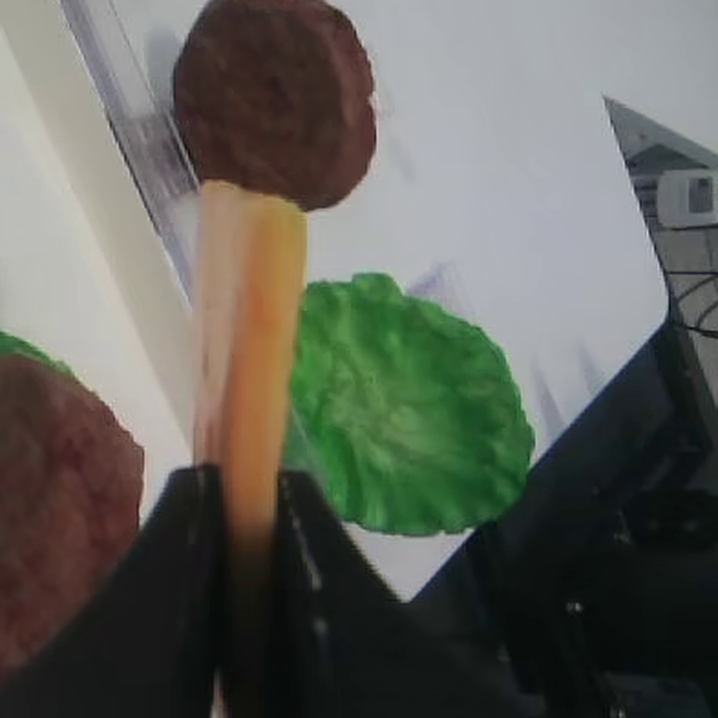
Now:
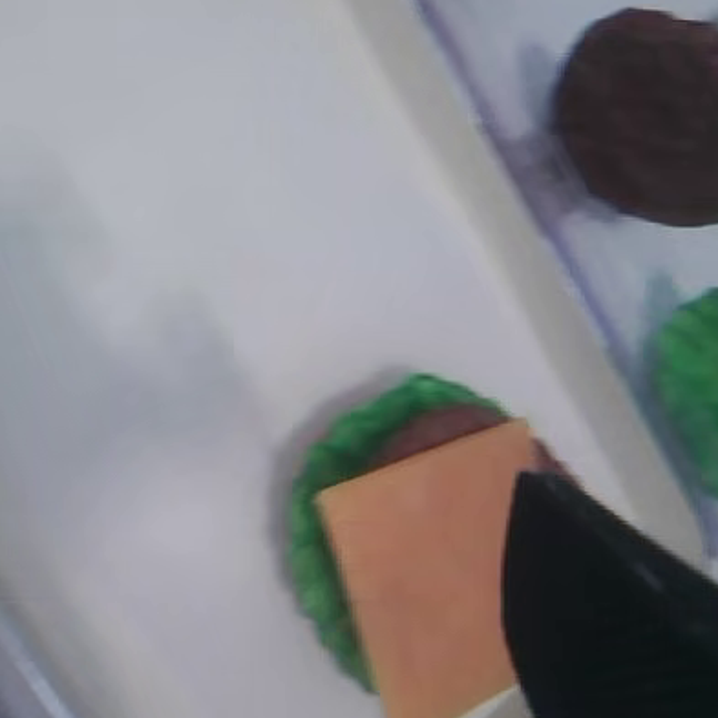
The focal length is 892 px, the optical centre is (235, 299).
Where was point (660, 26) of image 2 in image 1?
[272, 0]
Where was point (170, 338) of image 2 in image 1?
out of view
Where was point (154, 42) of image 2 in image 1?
out of view
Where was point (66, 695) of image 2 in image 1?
out of view
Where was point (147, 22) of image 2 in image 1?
out of view
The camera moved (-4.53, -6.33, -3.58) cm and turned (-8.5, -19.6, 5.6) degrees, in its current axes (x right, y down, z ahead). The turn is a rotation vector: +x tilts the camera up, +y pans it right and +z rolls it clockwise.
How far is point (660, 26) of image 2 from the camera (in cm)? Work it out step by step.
Same point in image 1: (272, 0)
Lens distortion: small
Corrected for the turn = (272, 0) rotated by (8.5, 19.6, -5.6) degrees = (567, -205)
Parallax in y = -205 - 26 = -231 px
Pixels from centre = -205 - 299 = -504 px
Depth = (focal length * move down - pixels from centre * move ahead) / parallax = (892 * (-6.33) - (-504) * (-3.58)) / (-231) = (-5646.36 - 1804.32) / (-231) = -7450.68 / (-231) = 32.3 cm
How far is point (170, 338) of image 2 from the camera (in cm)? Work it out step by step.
Same point in image 1: out of view, so can't triangulate
Estimated depth ~ 31.8 cm
